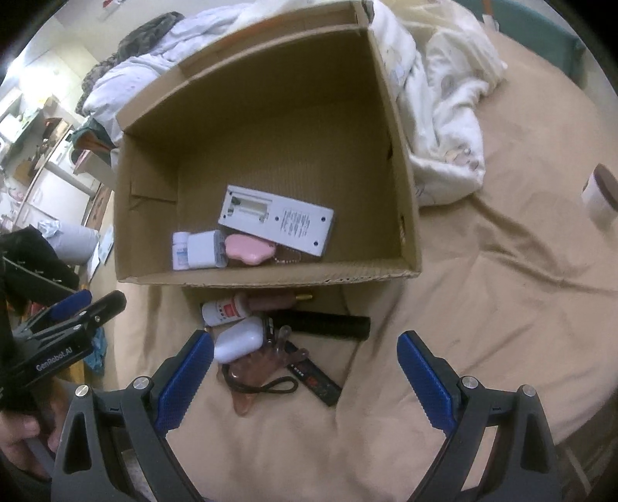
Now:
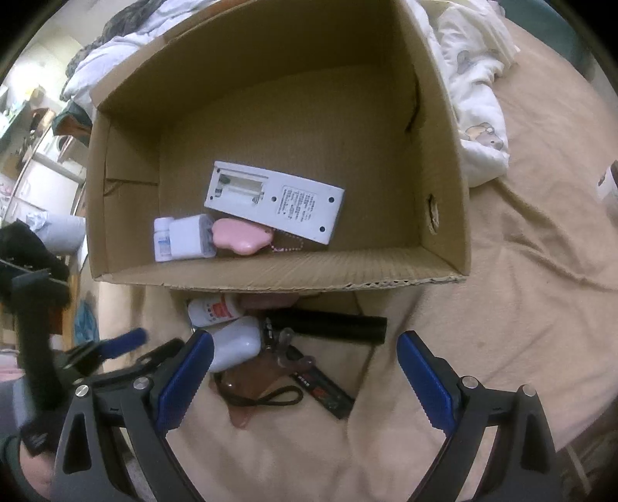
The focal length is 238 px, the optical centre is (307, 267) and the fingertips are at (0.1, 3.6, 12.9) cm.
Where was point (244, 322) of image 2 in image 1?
[250, 320]
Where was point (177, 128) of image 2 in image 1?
[195, 154]
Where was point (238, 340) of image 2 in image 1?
[245, 335]
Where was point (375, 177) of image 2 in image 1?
[360, 200]
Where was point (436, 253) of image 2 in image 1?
[406, 260]
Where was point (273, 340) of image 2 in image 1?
[274, 335]
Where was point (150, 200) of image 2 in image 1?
[169, 216]
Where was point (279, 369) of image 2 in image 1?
[277, 361]
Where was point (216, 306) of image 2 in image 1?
[226, 306]
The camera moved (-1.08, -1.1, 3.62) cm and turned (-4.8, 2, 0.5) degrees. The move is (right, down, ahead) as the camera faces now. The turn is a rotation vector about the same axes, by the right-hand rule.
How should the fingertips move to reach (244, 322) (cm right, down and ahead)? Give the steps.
In image 1: (250, 320)
Lens distortion: small
With the camera's turn undone = (250, 320) rotated by (4.8, -2, -0.5) degrees = (242, 300)
Disparity in y = 300 - 322 = -22 px
Pixels from centre = 300 - 267 = 33 px
Depth = (focal length * move down - pixels from centre * move ahead) / disparity = (238 * (-1.1) - 33 * 3.62) / (-22) = (-261.8 - 119.46) / (-22) = -381.26 / (-22) = 17.3 cm
Right of the camera: about -4.8 cm
Down from the camera: about 4.2 cm
Offset = (right, down, depth) - fingertips = (-4.8, 4.2, 17.3) - (0.1, 3.6, 12.9) = (-4.9, 0.6, 4.4) cm
Between the fingers? no
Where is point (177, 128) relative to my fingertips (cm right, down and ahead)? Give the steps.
In image 1: (195, 154)
Lens distortion: too large to triangulate
Depth: about 21.5 cm
Right of the camera: about -15.4 cm
Down from the camera: about -16.6 cm
Offset = (right, down, depth) - fingertips = (-15.4, -16.6, 21.5) - (0.1, 3.6, 12.9) = (-15.5, -20.2, 8.6) cm
Between the fingers? no
